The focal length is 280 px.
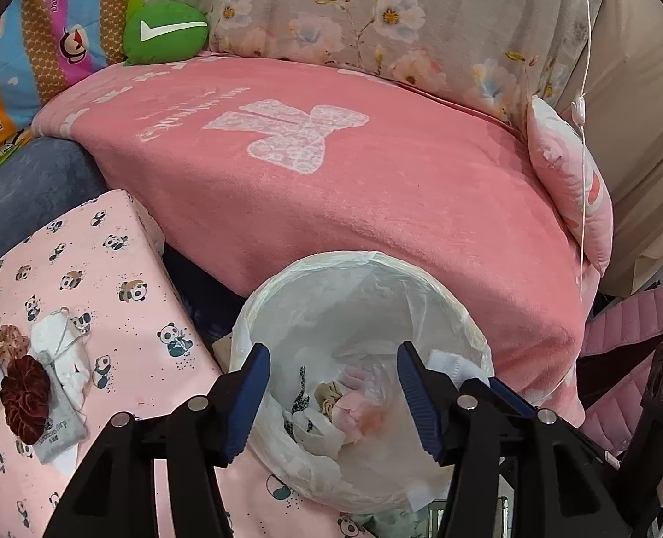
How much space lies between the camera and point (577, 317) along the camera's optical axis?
29.5 cm

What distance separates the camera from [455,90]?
0.661 m

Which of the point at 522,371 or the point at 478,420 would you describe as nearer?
the point at 478,420

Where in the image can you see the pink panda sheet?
[112, 287]

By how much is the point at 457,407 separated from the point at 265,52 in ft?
3.674

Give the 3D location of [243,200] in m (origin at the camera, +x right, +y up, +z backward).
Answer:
(-0.112, 0.087, -0.341)

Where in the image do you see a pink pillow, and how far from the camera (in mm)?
(572, 195), 408 mm

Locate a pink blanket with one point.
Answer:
(351,195)

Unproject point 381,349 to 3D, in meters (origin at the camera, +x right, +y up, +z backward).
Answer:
(0.073, -0.117, -0.397)

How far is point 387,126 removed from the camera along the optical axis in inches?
18.91

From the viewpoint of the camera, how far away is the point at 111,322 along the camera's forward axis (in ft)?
0.692

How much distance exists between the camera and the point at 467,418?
0.068m

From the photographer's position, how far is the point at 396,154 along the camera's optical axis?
1.363 ft

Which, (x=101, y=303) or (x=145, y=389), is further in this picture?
(x=101, y=303)

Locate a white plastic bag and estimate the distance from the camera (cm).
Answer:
(443, 296), 29.0 cm

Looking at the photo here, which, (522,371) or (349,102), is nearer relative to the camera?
(522,371)

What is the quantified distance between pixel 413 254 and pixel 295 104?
1.262 feet

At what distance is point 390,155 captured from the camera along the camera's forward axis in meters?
0.410

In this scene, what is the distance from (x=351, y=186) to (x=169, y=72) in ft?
2.374

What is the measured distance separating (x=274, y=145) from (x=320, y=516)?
41.5cm

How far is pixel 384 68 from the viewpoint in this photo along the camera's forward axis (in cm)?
70.7

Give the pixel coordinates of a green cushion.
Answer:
(167, 31)

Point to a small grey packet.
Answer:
(59, 434)
